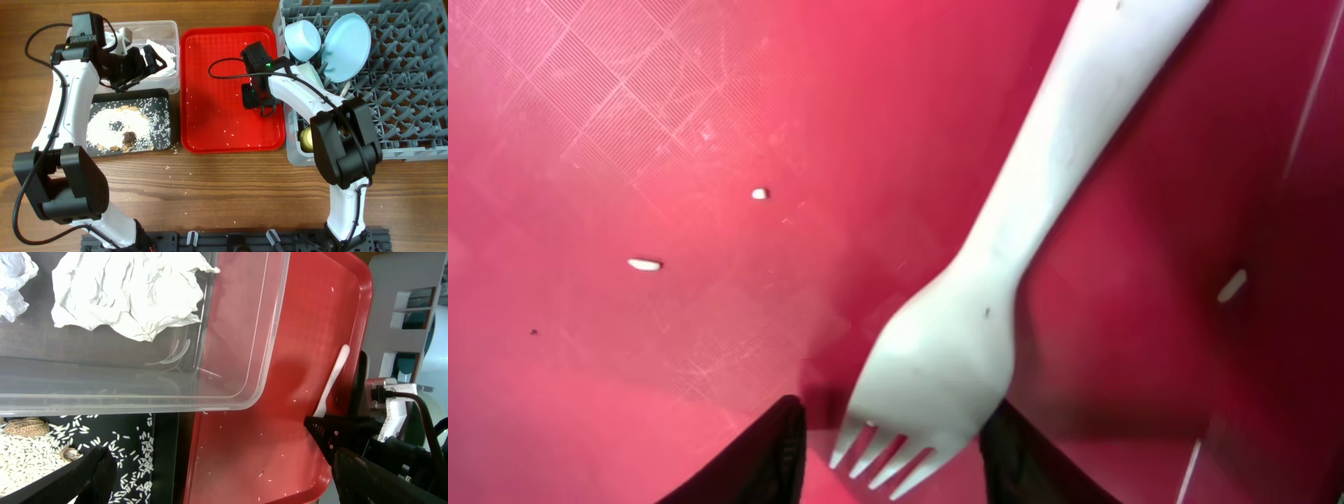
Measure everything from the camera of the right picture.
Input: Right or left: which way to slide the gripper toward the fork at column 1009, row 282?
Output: right
